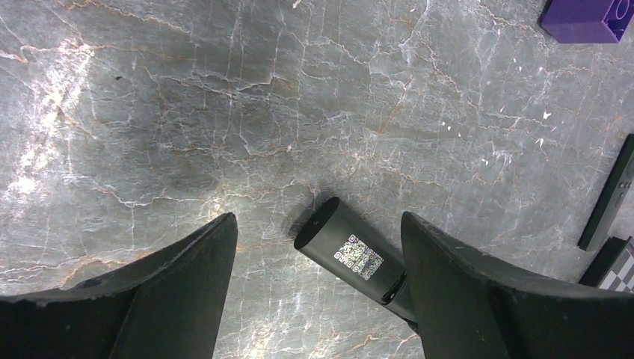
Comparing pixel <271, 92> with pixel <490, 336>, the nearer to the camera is pixel <490, 336>.
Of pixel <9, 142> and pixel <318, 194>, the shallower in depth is pixel <9, 142>.
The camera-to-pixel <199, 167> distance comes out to 159 millimeters.
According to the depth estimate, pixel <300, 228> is 200 millimeters from the camera.
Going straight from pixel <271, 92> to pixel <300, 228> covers 84 millimeters.
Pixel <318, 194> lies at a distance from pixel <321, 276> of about 63 millimeters.
